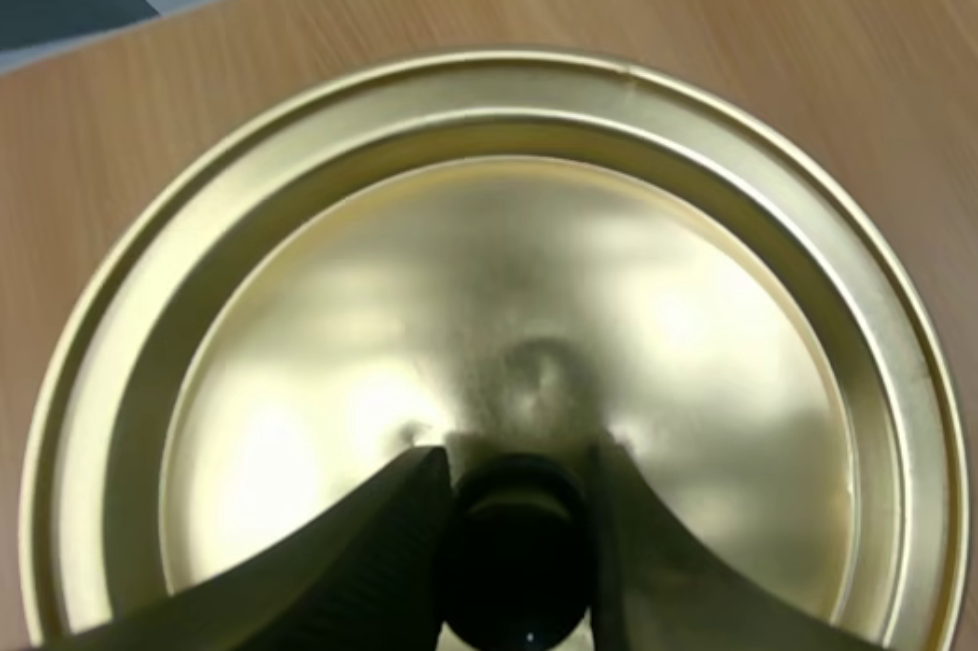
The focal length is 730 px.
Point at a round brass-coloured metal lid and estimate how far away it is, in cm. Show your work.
Pixel: (482, 252)
Opposite edges: (66, 332), (949, 382)
Apparent size = √((949 - 66)² + (382 - 332)²) = 884 px
True size ≈ 16.9 cm
Depth = focal length × true size / apparent size = 730 × 16.9 / 884 = 14.0 cm
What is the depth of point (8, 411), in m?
0.297
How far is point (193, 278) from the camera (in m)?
0.140
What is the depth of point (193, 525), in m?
0.141
